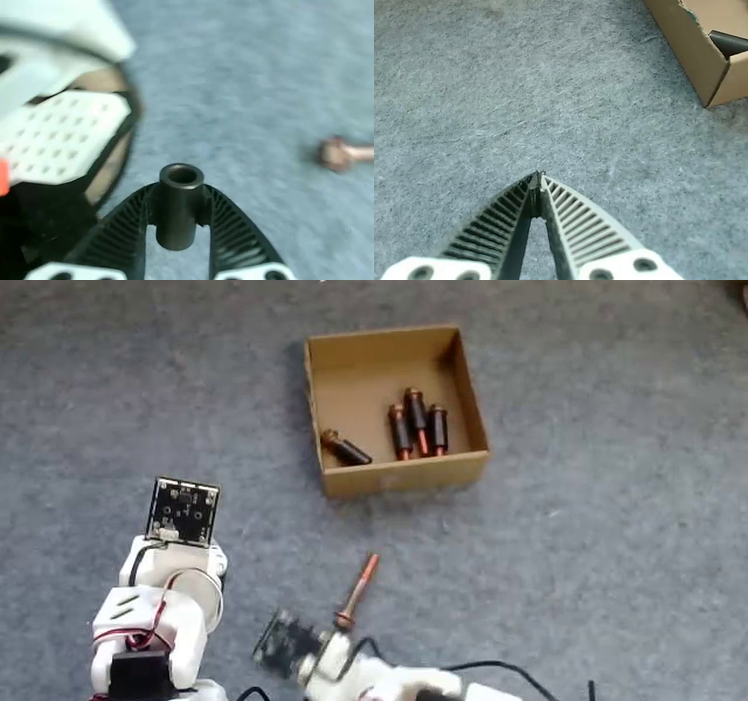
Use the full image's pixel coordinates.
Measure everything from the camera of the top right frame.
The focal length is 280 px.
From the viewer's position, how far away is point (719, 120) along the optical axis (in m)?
0.196

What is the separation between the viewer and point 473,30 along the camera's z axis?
0.287 meters

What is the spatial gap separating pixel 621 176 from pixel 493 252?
0.127 m

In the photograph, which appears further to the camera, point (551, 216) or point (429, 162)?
point (429, 162)

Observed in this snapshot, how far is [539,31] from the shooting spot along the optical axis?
267 mm

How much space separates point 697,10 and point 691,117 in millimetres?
100

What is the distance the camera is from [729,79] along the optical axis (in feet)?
0.561

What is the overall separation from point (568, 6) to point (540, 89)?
0.095m

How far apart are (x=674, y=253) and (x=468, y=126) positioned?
7.05 inches

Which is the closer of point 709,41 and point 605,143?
point 709,41

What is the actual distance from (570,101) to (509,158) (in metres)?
0.067

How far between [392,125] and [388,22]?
5.81 inches

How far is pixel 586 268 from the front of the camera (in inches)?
2.92

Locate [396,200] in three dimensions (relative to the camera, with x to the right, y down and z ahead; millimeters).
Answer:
(-131, 48, 225)

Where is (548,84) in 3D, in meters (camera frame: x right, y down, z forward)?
(-0.011, -0.047, 0.239)

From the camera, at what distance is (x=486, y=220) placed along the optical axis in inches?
3.78

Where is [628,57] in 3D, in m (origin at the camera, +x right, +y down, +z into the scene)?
(0.056, -0.068, 0.233)

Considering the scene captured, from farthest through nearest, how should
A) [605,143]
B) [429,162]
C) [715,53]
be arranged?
[429,162] → [605,143] → [715,53]

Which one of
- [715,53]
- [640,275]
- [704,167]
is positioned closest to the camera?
[640,275]

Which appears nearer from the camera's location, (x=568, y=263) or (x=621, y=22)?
(x=568, y=263)

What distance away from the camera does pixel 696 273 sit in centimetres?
16.3

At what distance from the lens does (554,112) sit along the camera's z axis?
8.93 inches

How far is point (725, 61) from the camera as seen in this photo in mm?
159
